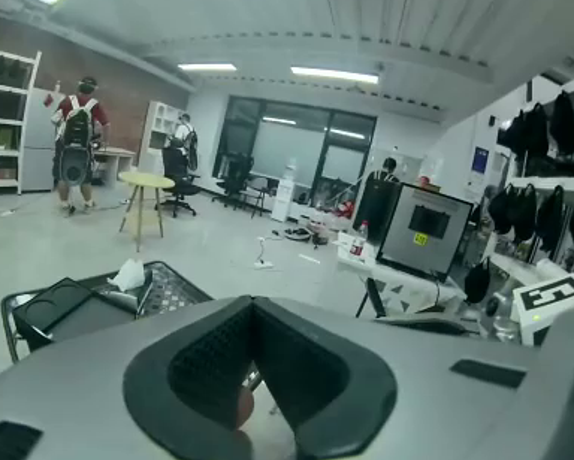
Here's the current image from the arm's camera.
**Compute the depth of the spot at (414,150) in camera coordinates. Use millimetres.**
about 3980 mm

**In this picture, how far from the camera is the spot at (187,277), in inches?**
about 75.1 in

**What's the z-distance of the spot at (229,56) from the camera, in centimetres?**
about 318.3 cm

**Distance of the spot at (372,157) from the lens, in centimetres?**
about 399.5 cm

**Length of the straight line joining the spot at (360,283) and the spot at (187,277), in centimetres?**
about 196.8 cm

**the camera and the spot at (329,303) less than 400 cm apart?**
yes

